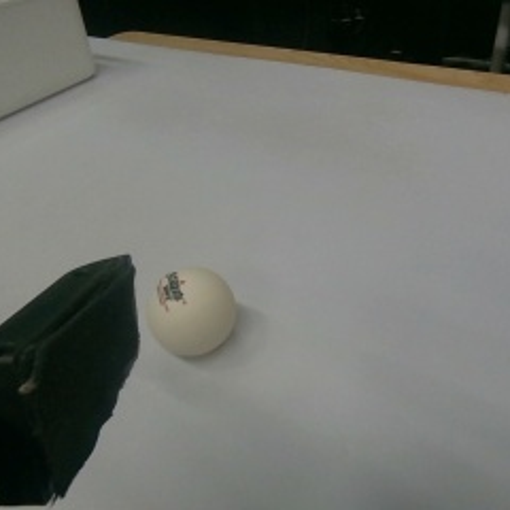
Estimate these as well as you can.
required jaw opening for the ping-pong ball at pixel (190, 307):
3.7 centimetres
